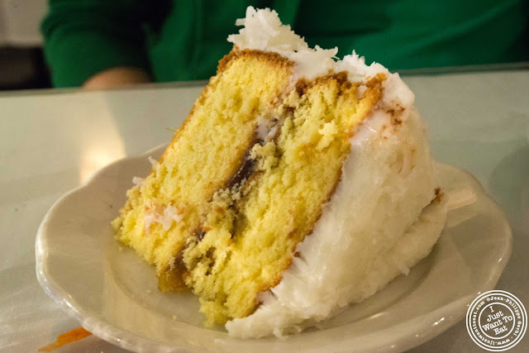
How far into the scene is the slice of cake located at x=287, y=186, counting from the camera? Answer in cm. 27.0 cm
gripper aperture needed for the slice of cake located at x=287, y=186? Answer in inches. 3.5 in
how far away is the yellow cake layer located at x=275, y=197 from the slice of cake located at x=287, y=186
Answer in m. 0.006 m
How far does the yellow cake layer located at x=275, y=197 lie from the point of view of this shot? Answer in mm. 271 mm
